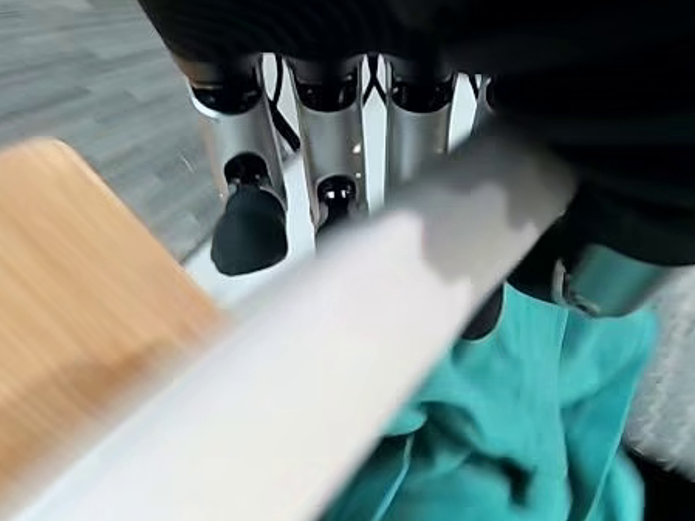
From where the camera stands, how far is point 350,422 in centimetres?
6.1

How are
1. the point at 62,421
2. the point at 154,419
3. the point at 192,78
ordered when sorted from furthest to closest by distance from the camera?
the point at 62,421
the point at 192,78
the point at 154,419

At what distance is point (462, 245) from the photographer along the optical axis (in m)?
0.070

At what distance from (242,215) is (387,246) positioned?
73 millimetres

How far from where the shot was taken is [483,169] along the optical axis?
0.244ft

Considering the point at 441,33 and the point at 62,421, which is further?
the point at 62,421

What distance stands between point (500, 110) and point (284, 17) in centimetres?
3.4

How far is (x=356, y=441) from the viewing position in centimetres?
6.1

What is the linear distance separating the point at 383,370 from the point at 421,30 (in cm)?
4.5

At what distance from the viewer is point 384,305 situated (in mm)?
64

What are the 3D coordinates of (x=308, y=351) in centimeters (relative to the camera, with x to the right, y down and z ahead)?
(-0.5, 1.1, 6.1)

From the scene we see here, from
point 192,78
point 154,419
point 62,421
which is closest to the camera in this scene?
point 154,419

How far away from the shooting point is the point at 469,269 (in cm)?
7.1

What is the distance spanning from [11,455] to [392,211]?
0.159m

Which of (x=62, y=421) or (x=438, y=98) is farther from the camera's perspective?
(x=62, y=421)

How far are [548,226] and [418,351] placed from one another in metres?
0.033

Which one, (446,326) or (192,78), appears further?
(192,78)

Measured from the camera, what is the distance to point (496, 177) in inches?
2.92

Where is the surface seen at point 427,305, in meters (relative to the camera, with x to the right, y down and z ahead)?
(0.011, 0.006, 0.067)

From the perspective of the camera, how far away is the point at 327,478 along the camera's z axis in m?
0.059

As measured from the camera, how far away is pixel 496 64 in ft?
0.194

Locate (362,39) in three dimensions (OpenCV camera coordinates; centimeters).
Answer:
(0.2, -3.3, 7.2)
